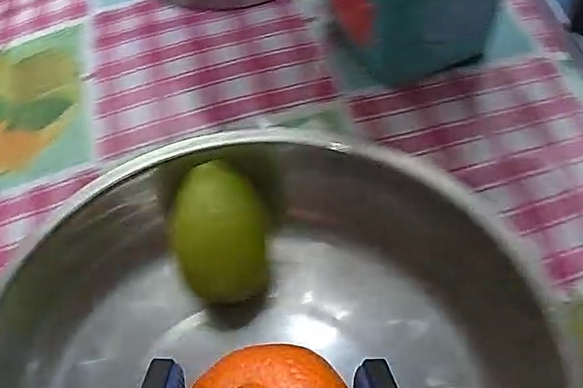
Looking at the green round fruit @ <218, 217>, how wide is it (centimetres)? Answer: 3.7
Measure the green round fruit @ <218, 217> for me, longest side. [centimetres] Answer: 5.5
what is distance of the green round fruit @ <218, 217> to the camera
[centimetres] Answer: 20.4
